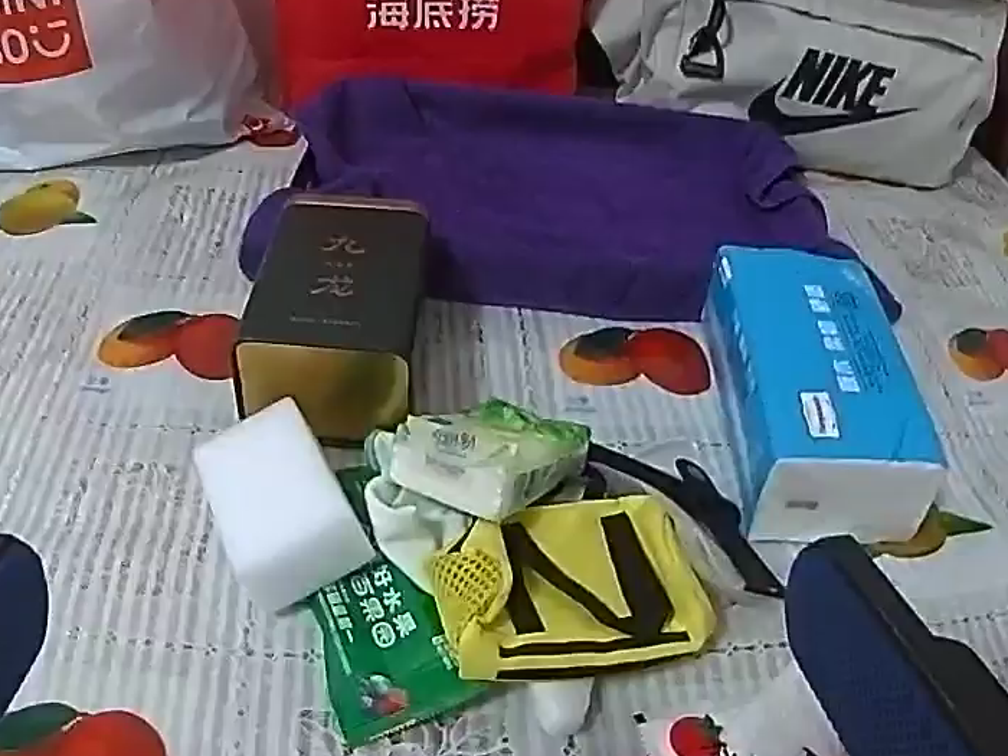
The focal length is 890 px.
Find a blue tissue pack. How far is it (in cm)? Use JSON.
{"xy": [821, 399], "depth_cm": 36.0}
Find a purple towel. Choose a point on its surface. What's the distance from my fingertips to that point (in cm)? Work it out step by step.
Where the fingertips would meet: at (418, 520), depth: about 13.1 cm
Purple towel: at (547, 210), depth: about 57.8 cm
Forward = object depth - fingertip depth = 57.8 - 13.1 = 44.7 cm
Right of the fingertips: about 8.5 cm
Down from the fingertips: about -8.7 cm
Straight-line distance = sqrt(forward^2 + right^2 + down^2) = sqrt(44.7^2 + 8.5^2 + (-8.7)^2) = 46.3 cm
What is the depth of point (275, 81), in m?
0.688
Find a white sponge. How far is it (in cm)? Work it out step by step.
Position in the image: (282, 497)
Edges: (220, 539), (335, 476)
Size in the image = sqrt((335 - 220)^2 + (539 - 476)^2) = 131 px
Real size: about 5.1 cm
Distance = focal length * real size / size in the image = 890 * 5.1 / 131 = 34.6 cm
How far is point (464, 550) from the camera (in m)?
0.317
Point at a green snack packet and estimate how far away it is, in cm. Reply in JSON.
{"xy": [389, 655], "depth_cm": 31.1}
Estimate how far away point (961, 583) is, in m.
0.340
